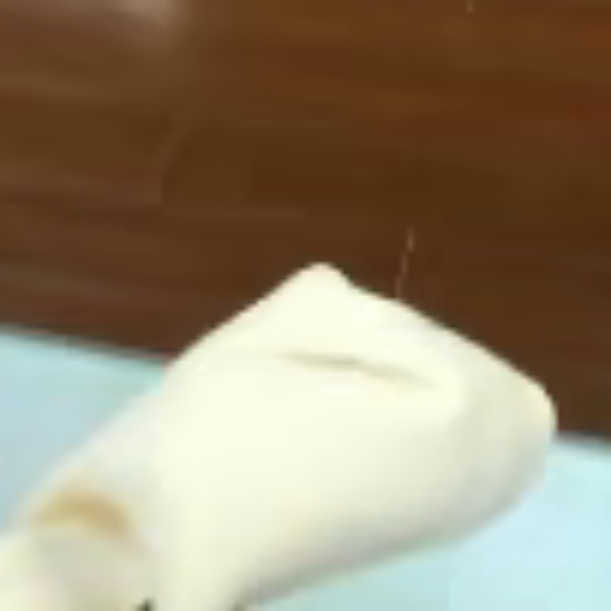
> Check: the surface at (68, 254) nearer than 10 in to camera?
no
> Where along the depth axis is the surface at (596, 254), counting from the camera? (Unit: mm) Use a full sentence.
The camera is separated from the surface at (596, 254) by 477 mm.
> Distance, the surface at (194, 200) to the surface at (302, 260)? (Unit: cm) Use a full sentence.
Between the surface at (194, 200) and the surface at (302, 260), the distance is 4.6 cm.
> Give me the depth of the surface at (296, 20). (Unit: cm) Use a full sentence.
From the lens, the surface at (296, 20) is about 53.7 cm away.
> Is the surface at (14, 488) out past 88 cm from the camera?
no
